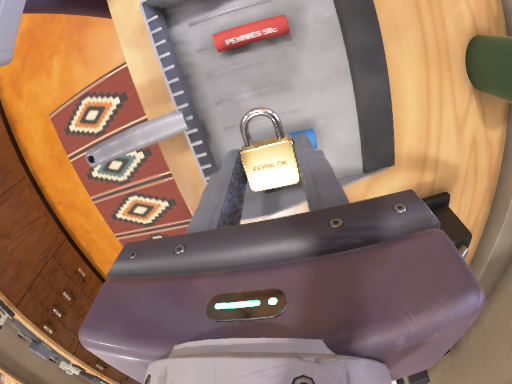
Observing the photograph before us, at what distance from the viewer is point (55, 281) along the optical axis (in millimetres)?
1291

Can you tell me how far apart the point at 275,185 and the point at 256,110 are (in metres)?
0.058

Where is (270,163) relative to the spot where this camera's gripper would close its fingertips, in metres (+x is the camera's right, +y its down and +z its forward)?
(0.000, 0.007, -0.009)

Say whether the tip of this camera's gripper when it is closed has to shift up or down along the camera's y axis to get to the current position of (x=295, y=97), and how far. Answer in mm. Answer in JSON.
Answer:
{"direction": "up", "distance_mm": 69}

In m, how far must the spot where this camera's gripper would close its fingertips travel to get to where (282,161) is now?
0.015

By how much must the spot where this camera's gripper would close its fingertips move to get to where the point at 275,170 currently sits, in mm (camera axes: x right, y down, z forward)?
(4, 12, -7)

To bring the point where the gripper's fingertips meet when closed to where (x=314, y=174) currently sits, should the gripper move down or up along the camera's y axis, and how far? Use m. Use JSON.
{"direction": "down", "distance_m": 0.019}

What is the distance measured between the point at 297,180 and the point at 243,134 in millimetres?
53

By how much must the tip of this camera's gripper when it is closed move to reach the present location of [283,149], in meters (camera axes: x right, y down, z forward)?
(0.009, -0.003, -0.016)

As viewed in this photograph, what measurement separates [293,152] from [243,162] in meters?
0.037

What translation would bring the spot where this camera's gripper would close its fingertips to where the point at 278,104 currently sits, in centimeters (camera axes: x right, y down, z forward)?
(1.3, -6.3, 5.4)

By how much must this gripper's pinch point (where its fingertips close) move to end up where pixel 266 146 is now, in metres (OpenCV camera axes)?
(-0.003, -0.005, -0.016)

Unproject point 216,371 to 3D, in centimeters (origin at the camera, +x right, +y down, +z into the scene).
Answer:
(-0.6, 2.9, 3.1)

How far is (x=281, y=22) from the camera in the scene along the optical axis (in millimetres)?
178

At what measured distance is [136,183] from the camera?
1.306m

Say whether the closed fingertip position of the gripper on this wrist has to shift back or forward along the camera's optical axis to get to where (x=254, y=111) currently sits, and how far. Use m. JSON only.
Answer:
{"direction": "back", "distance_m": 0.024}

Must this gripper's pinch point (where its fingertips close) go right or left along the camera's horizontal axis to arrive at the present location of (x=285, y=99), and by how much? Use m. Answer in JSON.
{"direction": "right", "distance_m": 0.020}

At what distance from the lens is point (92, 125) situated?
44.15 inches

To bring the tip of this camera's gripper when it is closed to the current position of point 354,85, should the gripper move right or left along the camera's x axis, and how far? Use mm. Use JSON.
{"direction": "right", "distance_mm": 91}

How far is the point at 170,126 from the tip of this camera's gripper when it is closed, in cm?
9.6
